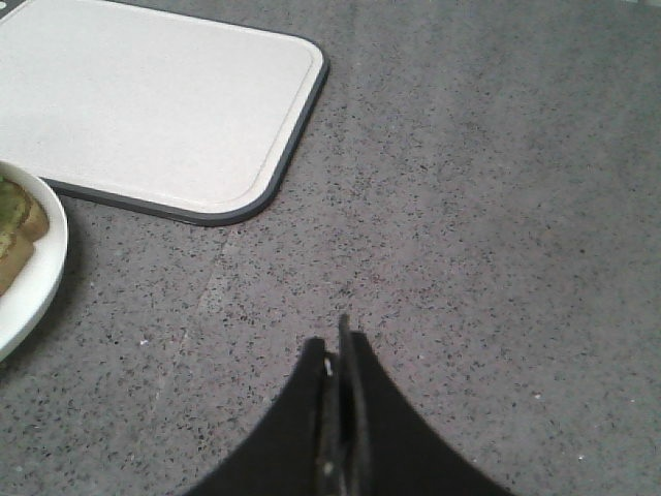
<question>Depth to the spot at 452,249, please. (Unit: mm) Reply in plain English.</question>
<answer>Relative to the camera, the spot at 452,249 sits at a depth of 341mm.</answer>
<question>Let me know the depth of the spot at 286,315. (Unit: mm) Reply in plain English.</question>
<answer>Along the camera's viewing axis, the spot at 286,315 is 301mm out.</answer>
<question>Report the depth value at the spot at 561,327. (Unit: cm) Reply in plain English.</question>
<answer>The depth of the spot at 561,327 is 30.8cm.</answer>
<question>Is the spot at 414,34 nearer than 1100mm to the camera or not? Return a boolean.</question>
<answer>true</answer>
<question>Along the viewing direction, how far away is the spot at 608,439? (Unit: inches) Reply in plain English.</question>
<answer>From the lens, the spot at 608,439 is about 10.5in away.</answer>
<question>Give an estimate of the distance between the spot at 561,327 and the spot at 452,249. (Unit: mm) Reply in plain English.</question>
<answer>The distance from the spot at 561,327 to the spot at 452,249 is 80mm.</answer>
